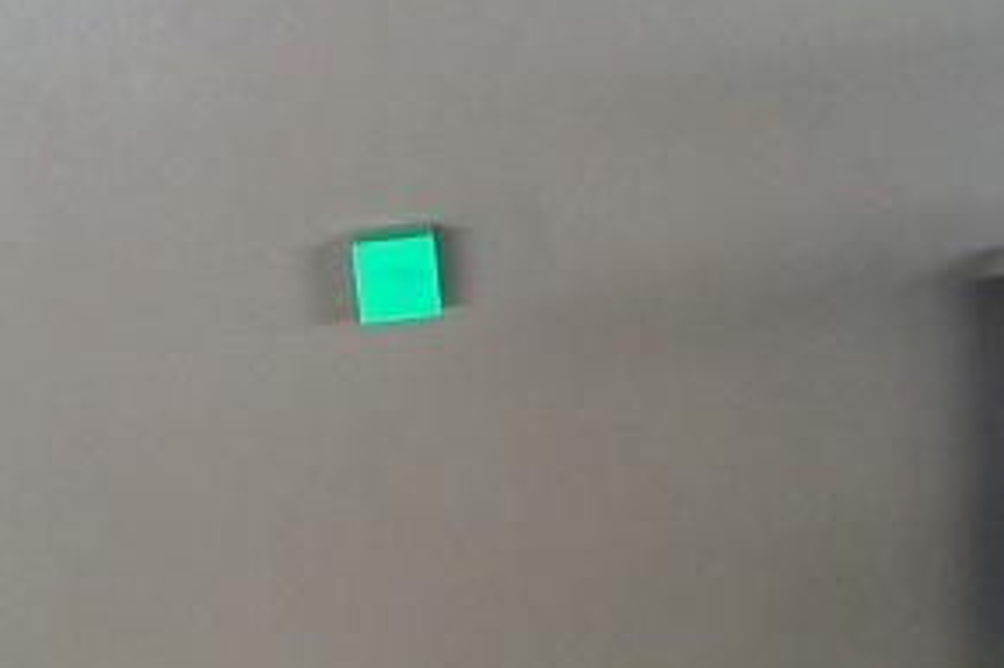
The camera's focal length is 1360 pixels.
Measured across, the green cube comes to 1.4 inches.
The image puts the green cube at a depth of 23.0 inches.
